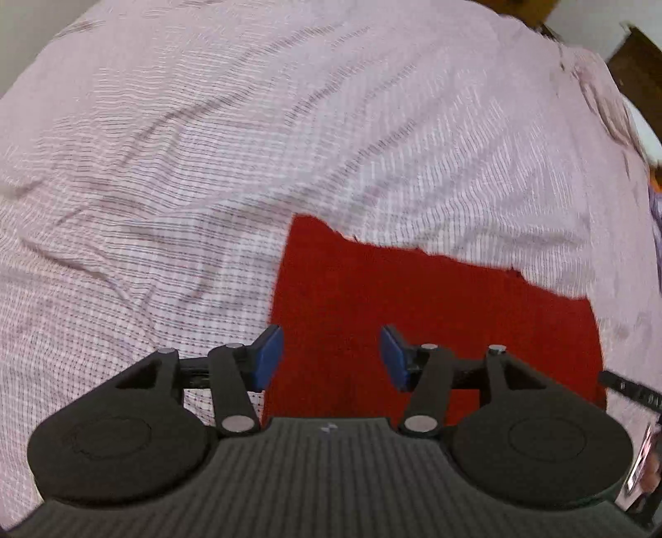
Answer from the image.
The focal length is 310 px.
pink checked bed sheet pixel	(x=207, y=165)
